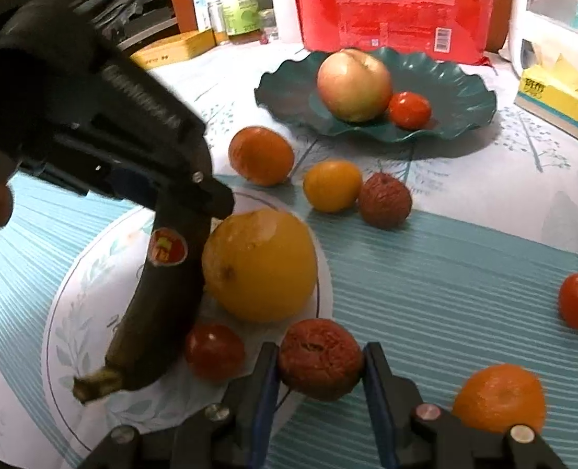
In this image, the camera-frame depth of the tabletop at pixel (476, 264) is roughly 15.7 cm.
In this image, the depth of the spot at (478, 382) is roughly 9.4 cm.
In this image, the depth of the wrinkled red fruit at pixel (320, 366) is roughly 9.8 cm.
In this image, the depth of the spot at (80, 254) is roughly 22.1 cm.
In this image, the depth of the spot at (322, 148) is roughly 25.3 cm.
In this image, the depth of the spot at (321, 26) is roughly 40.7 cm.
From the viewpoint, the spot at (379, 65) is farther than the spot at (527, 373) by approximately 15.0 cm.
